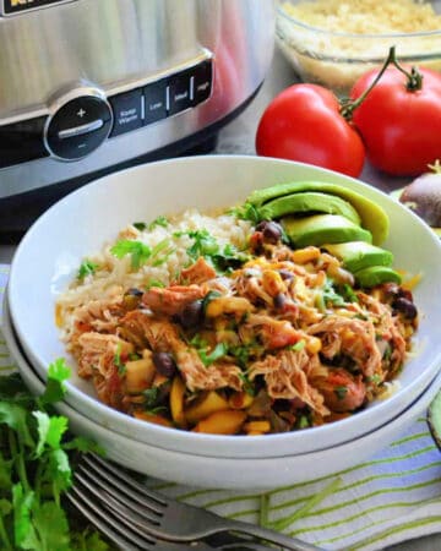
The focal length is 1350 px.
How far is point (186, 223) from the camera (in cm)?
67.3
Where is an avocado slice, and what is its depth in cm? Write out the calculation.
Position in the image: (353, 197)
Opposite edges: (255, 190), (387, 218)
Size in pixels = √((387 − 255)² + (218 − 190)²) = 135 px
Actual size ≈ 6.6 cm
Distance from the camera = focal length × actual size / size in pixels = 1350 × 6.6 / 135 = 66.0 cm
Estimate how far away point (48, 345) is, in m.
0.612
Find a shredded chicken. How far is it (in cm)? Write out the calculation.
Position in the image: (241, 339)
Opposite edges: (67, 344), (410, 334)
Size in pixels = √((410 − 67)² + (344 − 334)²) = 343 px
Actual size ≈ 14.7 cm
Distance from the camera = focal length × actual size / size in pixels = 1350 × 14.7 / 343 = 57.9 cm
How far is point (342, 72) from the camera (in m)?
0.863
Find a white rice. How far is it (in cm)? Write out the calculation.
Position in the image: (146, 273)
Opposite edges: (58, 303), (249, 222)
Size in pixels = √((249 − 58)² + (303 − 222)²) = 207 px
Actual size ≈ 9.9 cm
Distance from the camera = focal length × actual size / size in pixels = 1350 × 9.9 / 207 = 64.6 cm
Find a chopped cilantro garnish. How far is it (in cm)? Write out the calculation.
Position in the image: (132, 250)
Opposite edges: (113, 246), (148, 256)
Size in pixels = √((148 − 113)² + (256 − 246)²) = 36 px
Actual size ≈ 1.8 cm
Distance from the camera = focal length × actual size / size in pixels = 1350 × 1.8 / 36 = 67.5 cm
